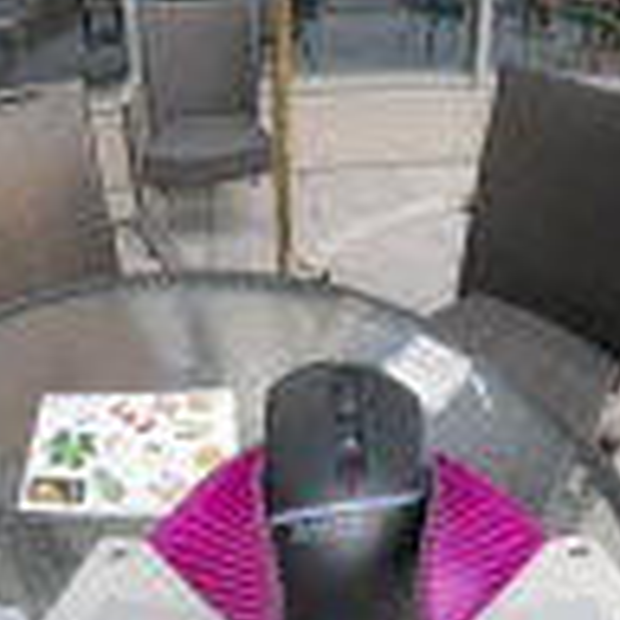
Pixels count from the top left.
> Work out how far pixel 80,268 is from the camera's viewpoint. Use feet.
About 4.4 feet
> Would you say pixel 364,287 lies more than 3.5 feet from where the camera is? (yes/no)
Yes
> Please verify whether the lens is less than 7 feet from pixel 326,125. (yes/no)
No
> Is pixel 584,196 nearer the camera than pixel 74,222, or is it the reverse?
Pixel 584,196
